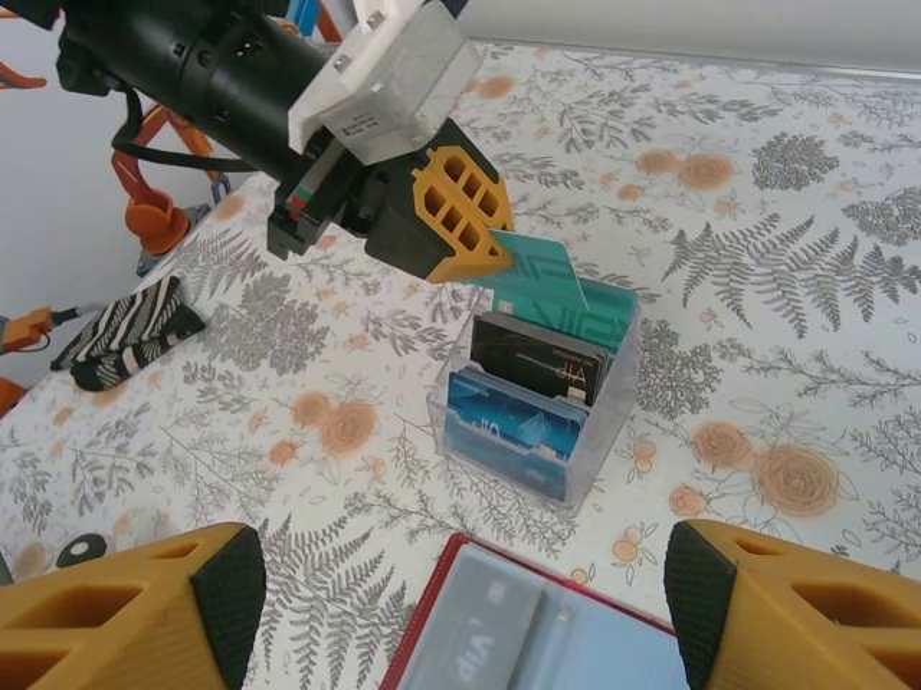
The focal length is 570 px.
**Question:** Would moving the gripper 30 centimeters in its pointing direction leave it still before the teal card at x=544, y=276? Yes or no?
**Answer:** no

**Question:** can u tell if the teal card at x=544, y=276 is left or right of gripper
Tell me briefly.
**Answer:** Going by the photo, right.

